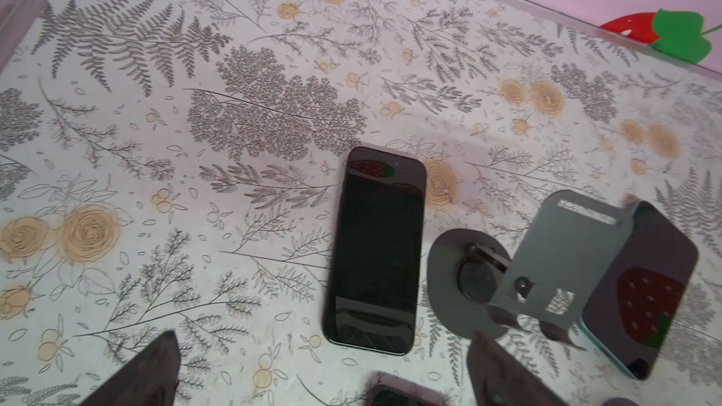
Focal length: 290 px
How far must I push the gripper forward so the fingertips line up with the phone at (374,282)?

About 10.4 cm.

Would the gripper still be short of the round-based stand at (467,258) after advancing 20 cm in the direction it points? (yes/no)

No.

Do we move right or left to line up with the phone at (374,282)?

Right.

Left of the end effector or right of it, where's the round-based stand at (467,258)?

Right.

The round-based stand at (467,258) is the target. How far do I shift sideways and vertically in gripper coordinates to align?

11.7 cm to the right / 8.0 cm down.

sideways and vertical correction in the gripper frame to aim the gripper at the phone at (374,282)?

3.6 cm to the right / 8.2 cm down.

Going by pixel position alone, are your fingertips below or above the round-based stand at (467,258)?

Below.

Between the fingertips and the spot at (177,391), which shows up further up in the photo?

The fingertips.

